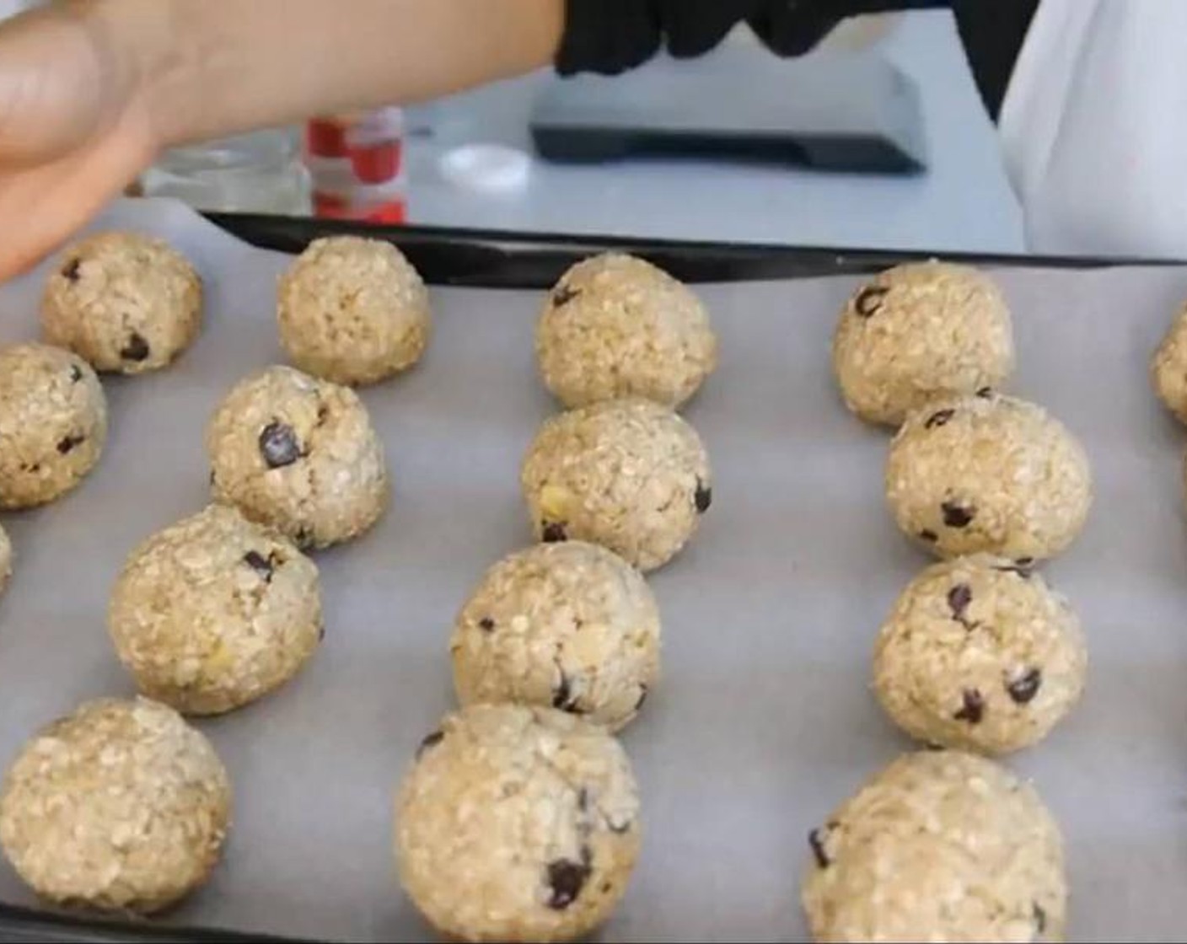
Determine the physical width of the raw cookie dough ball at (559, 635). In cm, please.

I'd say 4.4 cm.

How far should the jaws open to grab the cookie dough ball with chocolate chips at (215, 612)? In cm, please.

About 4.2 cm, judging by the image.

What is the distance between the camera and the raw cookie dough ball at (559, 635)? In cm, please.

Depth: 60.1 cm.

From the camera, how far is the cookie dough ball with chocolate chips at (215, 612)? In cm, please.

It's roughly 62.0 cm from the lens.

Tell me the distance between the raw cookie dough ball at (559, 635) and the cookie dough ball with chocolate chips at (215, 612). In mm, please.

It's about 79 mm.

